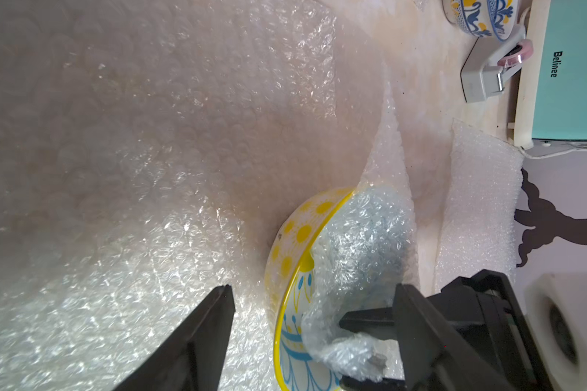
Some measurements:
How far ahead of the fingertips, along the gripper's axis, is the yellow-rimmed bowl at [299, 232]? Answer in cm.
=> 3.9
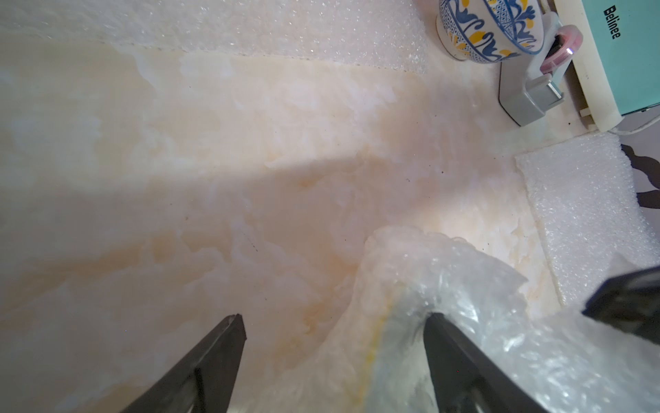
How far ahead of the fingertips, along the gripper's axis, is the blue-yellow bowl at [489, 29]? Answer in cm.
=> 16.3
